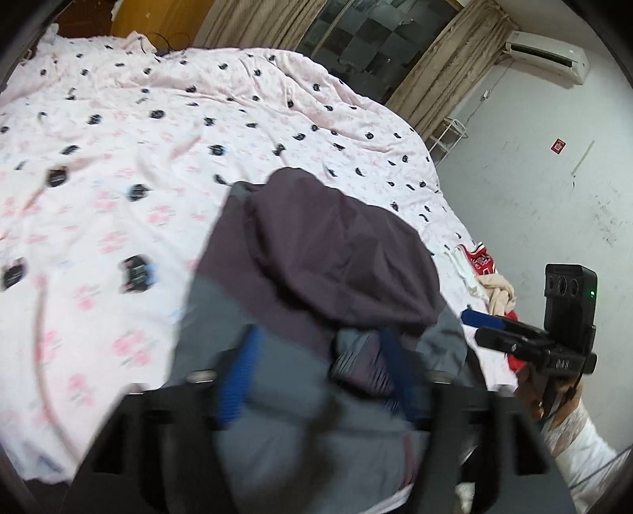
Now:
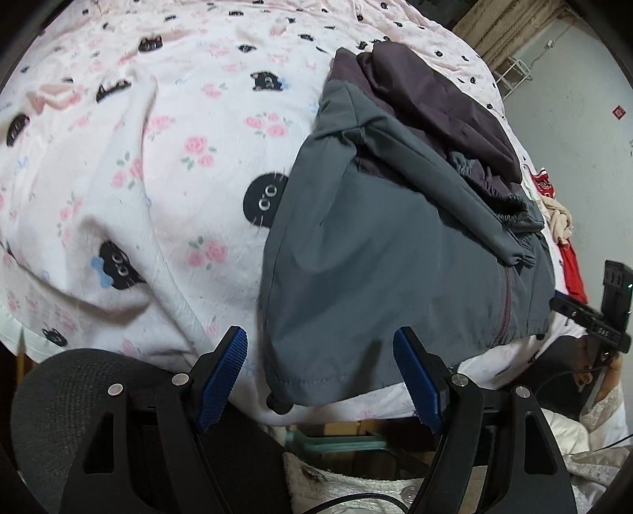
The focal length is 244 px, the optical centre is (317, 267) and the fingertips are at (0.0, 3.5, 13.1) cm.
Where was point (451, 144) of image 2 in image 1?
[339, 323]
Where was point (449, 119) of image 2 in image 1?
[338, 291]
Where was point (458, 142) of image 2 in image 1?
[346, 321]
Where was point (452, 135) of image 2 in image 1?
[338, 317]
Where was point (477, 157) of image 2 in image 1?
[372, 327]
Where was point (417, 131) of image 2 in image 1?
[295, 321]
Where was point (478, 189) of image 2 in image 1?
[359, 392]
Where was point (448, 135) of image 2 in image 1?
[333, 318]
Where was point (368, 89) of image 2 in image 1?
[244, 263]
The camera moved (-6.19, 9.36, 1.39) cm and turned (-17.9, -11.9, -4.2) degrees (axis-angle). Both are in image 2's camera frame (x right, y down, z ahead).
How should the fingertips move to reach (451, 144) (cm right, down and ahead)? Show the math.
In image 1: (339, 323)
Lens distortion: too large to triangulate
Depth: about 16.5 cm
Right of the camera: about 11.3 cm
Down from the camera: about -10.5 cm
From the fingertips = (right, down, depth) - fingertips = (11.3, -10.5, 16.5) - (0.0, 3.5, 13.1) = (11.3, -14.0, 3.4) cm
Would closing now pinch that exact spot? no
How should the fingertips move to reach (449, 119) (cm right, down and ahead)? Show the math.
In image 1: (338, 291)
Lens distortion: too large to triangulate
Depth: about 16.2 cm
Right of the camera: about 11.6 cm
Down from the camera: about -13.0 cm
From the fingertips = (right, down, depth) - fingertips = (11.6, -13.0, 16.2) - (0.0, 3.5, 13.1) = (11.6, -16.5, 3.1) cm
Would closing now pinch that exact spot? no
